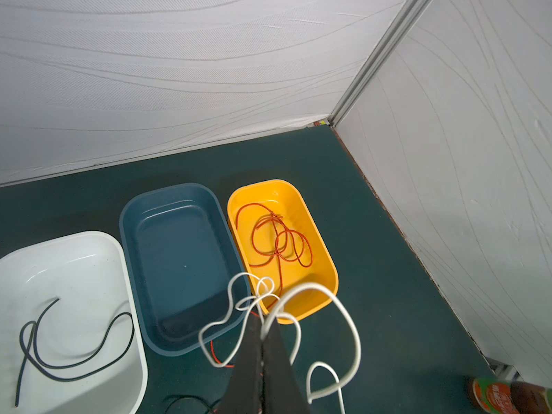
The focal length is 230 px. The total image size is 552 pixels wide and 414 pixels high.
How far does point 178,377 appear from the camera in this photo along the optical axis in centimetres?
35.5

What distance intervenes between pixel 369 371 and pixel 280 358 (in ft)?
1.607

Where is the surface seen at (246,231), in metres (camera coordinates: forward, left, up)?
(0.488, 0.064, -0.047)

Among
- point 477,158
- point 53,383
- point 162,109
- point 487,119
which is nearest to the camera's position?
point 53,383

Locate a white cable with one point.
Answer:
(308,285)

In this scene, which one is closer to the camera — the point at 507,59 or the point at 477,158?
the point at 507,59

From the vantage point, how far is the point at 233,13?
34.1cm

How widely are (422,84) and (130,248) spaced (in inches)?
26.78

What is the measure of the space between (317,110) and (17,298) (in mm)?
739

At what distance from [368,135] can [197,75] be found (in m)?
0.506

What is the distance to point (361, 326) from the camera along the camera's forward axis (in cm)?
49.3

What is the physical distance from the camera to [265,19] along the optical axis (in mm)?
374

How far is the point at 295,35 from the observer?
0.430 metres

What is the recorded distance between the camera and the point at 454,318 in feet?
1.891

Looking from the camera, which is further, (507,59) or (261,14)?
(507,59)

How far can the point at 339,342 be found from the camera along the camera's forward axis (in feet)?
1.525

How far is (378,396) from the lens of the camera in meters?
0.449

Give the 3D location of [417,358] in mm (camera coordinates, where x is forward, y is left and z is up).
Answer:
(505, -284, -287)
